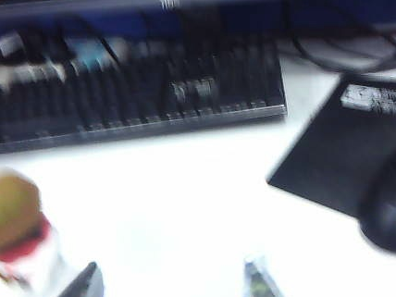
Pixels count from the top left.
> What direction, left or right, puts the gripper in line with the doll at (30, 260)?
I'm going with left.
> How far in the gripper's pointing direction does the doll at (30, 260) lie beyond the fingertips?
About 16.6 centimeters along the axis.
